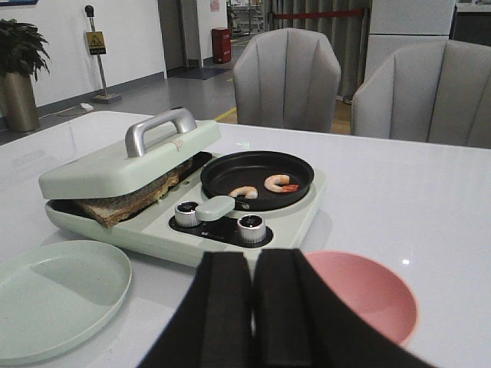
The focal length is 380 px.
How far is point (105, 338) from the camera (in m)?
0.382
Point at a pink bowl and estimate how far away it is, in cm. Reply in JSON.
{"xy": [369, 287], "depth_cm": 39.7}
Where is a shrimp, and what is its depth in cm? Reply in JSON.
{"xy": [249, 192], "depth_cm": 51.6}
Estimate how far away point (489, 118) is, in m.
1.098
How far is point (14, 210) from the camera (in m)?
0.634
